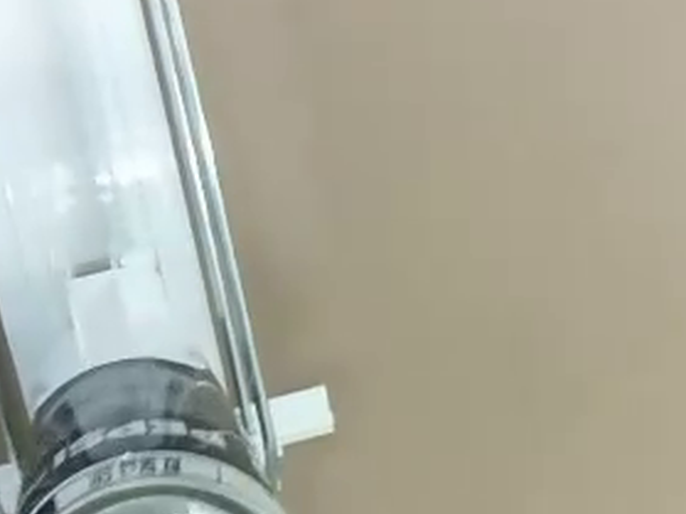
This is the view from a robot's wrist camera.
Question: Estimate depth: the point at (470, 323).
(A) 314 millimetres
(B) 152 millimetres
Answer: A

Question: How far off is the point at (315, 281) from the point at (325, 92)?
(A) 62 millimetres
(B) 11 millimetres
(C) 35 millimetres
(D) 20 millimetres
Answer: A

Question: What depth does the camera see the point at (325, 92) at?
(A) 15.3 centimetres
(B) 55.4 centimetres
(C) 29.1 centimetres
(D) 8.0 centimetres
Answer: C

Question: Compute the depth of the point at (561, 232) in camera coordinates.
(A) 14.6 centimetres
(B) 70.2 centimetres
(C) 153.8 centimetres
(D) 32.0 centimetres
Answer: D

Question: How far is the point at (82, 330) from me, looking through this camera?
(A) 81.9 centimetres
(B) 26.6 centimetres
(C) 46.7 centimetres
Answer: B

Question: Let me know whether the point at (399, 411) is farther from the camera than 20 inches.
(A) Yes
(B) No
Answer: B

